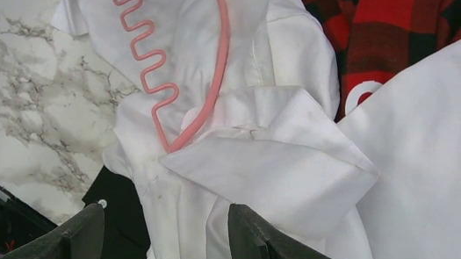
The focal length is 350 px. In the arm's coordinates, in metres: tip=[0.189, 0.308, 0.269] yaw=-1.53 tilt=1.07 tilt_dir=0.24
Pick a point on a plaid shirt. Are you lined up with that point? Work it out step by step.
Plaid shirt: at (387, 10)
Spot straight below the gripper: (205, 214)
Offset right in the picture ≈ 0.120 m
Offset up in the picture ≈ 0.137 m
Picture right, in the arm's axes = (cos(yaw), sin(yaw)) = (cos(-1.53), sin(-1.53)) = (0.041, -0.999)
Picture up, in the arm's axes = (-sin(yaw), cos(yaw)) = (0.999, 0.041)
Move = offset right × picture right + offset up × picture up = 0.120 × (0.041, -0.999) + 0.137 × (0.999, 0.041) = (0.142, -0.114) m
Target = tip + move = (0.189, 0.308) + (0.142, -0.114) = (0.331, 0.194) m
Length of the move = √(0.142² + (-0.114)²) = 0.182 m
Lined up (within 0.02 m)? 0.182 ≥ 0.02, so no
